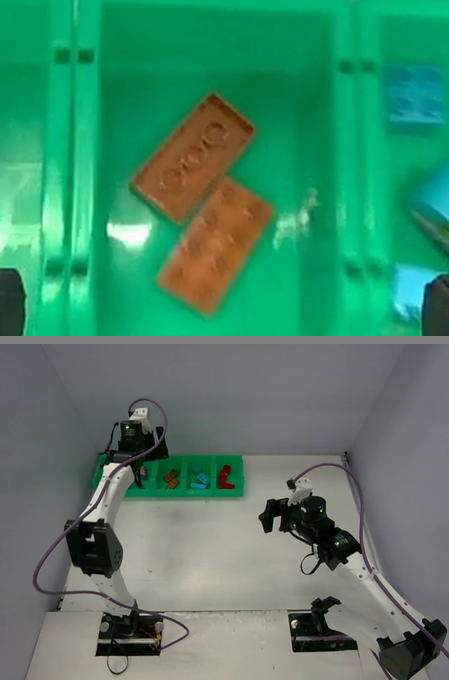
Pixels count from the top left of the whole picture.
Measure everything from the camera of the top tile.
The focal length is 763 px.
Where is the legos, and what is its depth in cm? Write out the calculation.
Position in the image: (195, 158)
Endpoints: (154, 204), (236, 109)
Apparent size = sqrt((236 - 154)^2 + (204 - 109)^2) = 125 px
Physical size ≈ 6.4 cm
Depth = focal length * physical size / apparent size = 763 * 6.4 / 125 = 39.1 cm
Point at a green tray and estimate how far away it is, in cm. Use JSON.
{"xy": [72, 212], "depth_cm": 30.1}
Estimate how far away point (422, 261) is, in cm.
39.2
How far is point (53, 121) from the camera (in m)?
0.31
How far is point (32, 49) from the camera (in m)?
0.36
